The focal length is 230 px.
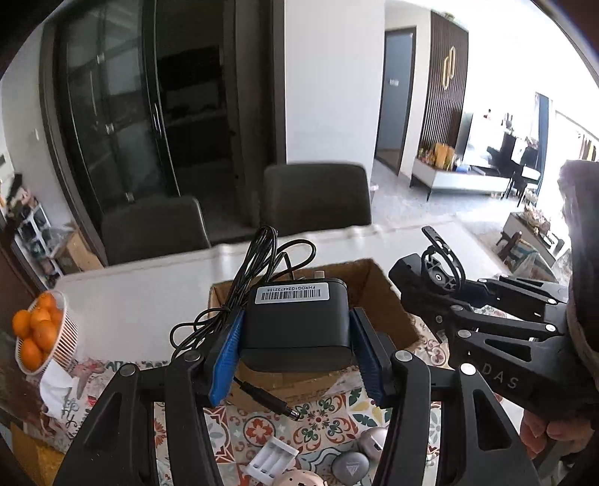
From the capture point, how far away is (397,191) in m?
2.460

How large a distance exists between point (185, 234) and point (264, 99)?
109.7 centimetres

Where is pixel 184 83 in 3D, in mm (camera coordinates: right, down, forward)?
(-1453, -2211, 2089)

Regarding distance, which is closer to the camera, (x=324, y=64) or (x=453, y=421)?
(x=453, y=421)

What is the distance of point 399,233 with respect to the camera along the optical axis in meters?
0.625

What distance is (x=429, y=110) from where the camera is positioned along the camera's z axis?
190.5 centimetres

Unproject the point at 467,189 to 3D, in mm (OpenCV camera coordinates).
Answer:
(2174, -827, 2271)

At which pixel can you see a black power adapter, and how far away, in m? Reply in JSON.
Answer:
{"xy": [295, 321], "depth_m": 0.101}

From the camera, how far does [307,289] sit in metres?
0.112

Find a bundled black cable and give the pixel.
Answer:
(254, 261)

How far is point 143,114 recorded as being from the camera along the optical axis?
94.6 cm

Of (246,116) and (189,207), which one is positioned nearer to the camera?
(189,207)

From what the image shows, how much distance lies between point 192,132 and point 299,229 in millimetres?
2767

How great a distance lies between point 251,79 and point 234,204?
48.68 inches

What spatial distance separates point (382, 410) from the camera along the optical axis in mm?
289

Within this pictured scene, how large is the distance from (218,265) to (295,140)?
3.267 ft

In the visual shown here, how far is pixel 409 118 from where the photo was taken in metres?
2.214

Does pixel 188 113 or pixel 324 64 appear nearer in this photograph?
pixel 324 64

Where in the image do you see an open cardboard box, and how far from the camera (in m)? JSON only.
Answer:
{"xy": [378, 295], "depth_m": 0.322}

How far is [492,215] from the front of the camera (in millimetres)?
2216

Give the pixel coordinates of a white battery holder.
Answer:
(270, 456)
